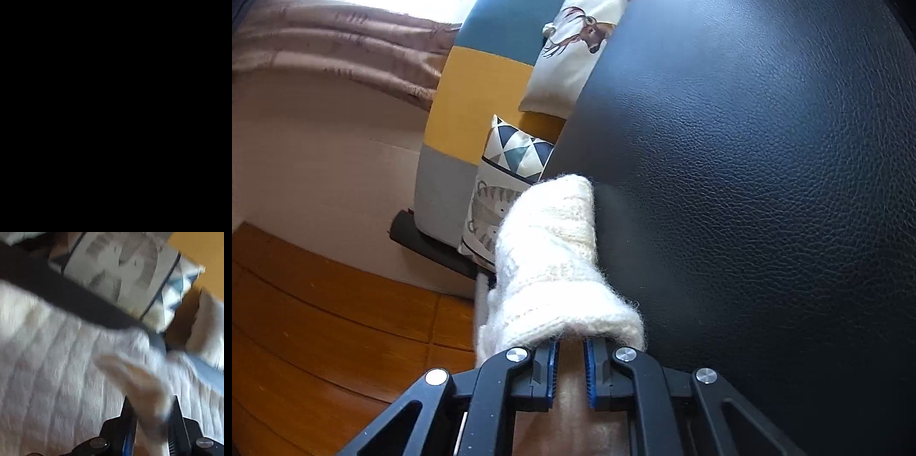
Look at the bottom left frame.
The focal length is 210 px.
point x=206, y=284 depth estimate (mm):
795
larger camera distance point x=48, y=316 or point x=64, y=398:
point x=48, y=316
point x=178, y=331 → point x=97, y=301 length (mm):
590
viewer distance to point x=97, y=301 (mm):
336
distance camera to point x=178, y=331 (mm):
847
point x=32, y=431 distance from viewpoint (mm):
139
